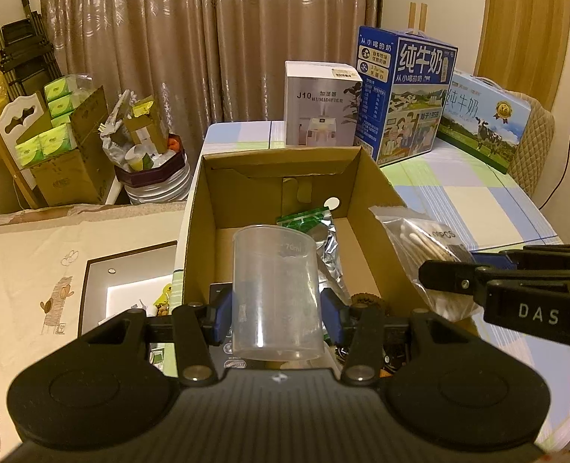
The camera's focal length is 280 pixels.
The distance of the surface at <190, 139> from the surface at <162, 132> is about 25.3 inches.
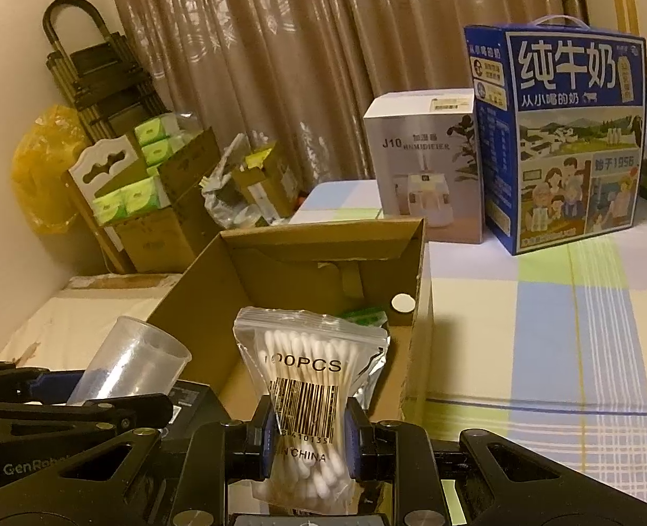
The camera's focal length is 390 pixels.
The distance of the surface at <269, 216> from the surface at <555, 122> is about 35.3 inches.
